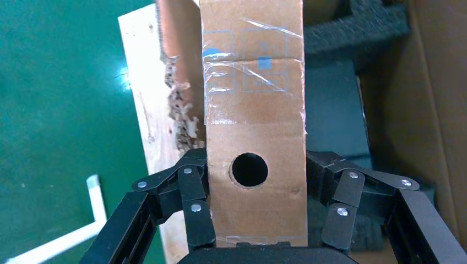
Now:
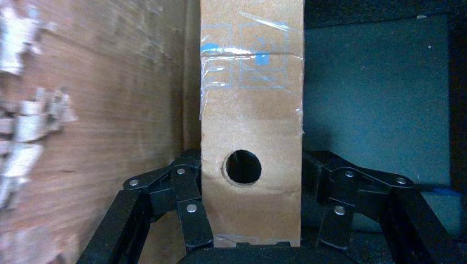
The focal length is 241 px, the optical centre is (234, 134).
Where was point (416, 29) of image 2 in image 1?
[332, 91]
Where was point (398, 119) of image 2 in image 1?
[334, 134]
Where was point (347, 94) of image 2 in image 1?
[308, 126]
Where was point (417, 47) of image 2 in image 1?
[334, 98]
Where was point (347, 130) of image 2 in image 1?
[311, 143]
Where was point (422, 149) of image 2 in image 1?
[348, 146]
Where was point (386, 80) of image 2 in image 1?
[324, 116]
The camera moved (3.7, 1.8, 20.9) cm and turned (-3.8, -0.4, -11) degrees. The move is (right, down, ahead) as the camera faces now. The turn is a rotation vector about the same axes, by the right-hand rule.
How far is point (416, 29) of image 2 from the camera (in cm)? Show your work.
In image 1: (332, 91)
Lens distortion: small
With the camera's turn undone = (332, 91) rotated by (3.8, 0.4, 11) degrees = (343, 94)
Disparity in x = 343 - 416 = -73 px
Pixels from centre = 343 - 234 = 109 px
Depth = (focal length * move right - pixels from centre * move ahead) / disparity = (241 * 3.7 - 109 * 20.9) / (-73) = (891.7 - 2278.1) / (-73) = -1386.4 / (-73) = 19.0 cm
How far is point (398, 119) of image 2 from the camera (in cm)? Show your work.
In image 1: (334, 134)
Lens distortion: small
With the camera's turn undone = (334, 134) rotated by (3.8, 0.4, 11) degrees = (336, 137)
Disparity in x = 336 - 398 = -62 px
Pixels from centre = 336 - 234 = 102 px
Depth = (focal length * move right - pixels from centre * move ahead) / disparity = (241 * 3.7 - 102 * 20.9) / (-62) = (891.7 - 2131.8) / (-62) = -1240.1 / (-62) = 20.0 cm
